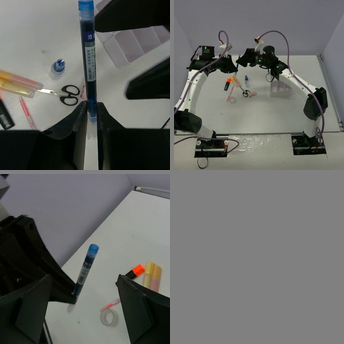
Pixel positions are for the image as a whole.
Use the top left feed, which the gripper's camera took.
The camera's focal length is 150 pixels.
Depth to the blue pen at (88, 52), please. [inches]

4.1 in

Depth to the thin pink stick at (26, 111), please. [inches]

15.4 in

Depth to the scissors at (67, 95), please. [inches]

16.7 in

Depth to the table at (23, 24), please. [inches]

16.3 in

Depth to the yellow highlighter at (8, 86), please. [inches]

14.8 in

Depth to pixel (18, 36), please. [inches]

16.0 in

